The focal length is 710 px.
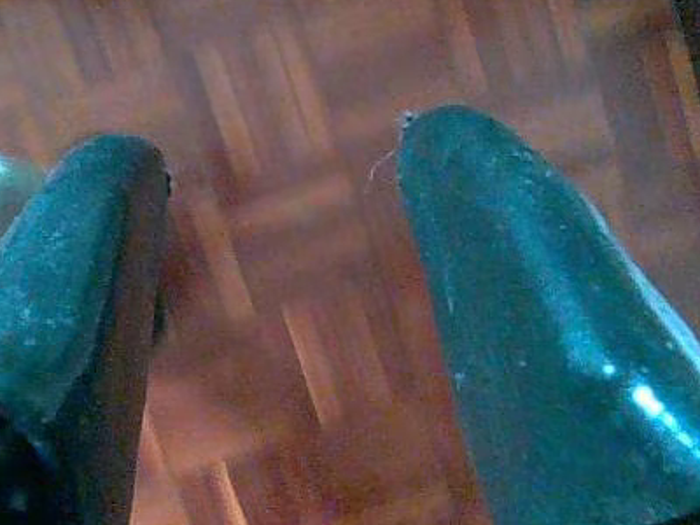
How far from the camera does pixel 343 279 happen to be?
69.5 centimetres

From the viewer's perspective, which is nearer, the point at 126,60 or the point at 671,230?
the point at 126,60

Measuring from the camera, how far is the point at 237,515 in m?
0.732

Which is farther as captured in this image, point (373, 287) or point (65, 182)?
point (373, 287)

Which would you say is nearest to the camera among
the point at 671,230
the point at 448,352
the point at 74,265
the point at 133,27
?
the point at 74,265

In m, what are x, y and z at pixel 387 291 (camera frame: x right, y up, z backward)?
(0.034, -0.028, -0.701)

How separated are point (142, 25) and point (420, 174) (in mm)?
596

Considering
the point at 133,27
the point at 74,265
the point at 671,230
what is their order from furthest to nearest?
the point at 671,230 > the point at 133,27 > the point at 74,265

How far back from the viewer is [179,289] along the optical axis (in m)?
0.678

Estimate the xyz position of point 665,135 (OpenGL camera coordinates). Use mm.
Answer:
(308, 126, -724)

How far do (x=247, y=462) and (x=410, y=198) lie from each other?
2.203ft

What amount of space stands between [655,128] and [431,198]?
0.709 meters

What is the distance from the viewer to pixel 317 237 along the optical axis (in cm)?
68.1

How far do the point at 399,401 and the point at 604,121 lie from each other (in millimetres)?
341

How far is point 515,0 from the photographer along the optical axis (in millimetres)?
675

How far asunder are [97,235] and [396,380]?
67.0cm

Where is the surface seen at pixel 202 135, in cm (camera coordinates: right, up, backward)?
(-13.9, 11.8, -64.4)

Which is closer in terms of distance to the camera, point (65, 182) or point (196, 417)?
point (65, 182)

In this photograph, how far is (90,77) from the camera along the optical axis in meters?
0.615

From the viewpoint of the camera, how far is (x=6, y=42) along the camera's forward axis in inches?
23.44

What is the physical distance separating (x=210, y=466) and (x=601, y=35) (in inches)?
22.48

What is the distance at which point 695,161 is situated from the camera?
0.736m

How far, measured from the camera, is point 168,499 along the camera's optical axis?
720mm
